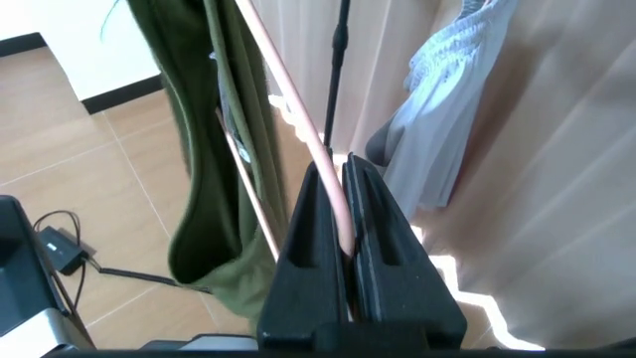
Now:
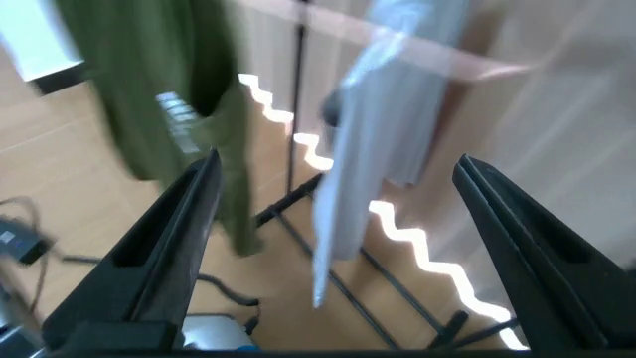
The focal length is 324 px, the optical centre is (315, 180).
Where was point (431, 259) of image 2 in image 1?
[461, 288]
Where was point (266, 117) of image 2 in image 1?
[296, 139]
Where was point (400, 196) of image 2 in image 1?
[430, 220]
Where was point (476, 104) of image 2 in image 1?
[512, 136]
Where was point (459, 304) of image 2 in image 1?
[493, 340]
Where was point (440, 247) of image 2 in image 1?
[471, 277]
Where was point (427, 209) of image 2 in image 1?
[458, 237]
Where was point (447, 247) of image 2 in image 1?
[479, 277]
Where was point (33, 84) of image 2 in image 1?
[82, 103]
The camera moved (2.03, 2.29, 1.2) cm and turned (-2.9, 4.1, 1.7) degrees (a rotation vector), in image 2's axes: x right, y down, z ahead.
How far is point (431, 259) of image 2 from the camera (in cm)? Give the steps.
Same point in image 1: (461, 288)
Lens distortion: small
Corrected for the turn = (461, 288) rotated by (2.9, -4.1, -1.7) degrees = (435, 263)
Parallax in x = 435 - 431 = 4 px, too small to triangulate
Estimated depth ≈ 119.6 cm
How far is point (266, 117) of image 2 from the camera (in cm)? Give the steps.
Same point in image 1: (296, 139)
Lens distortion: small
Corrected for the turn = (296, 139) rotated by (2.9, -4.1, -1.7) degrees = (271, 123)
Parallax in y = 123 - 117 = 6 px, too small to triangulate
Estimated depth ≈ 144.5 cm
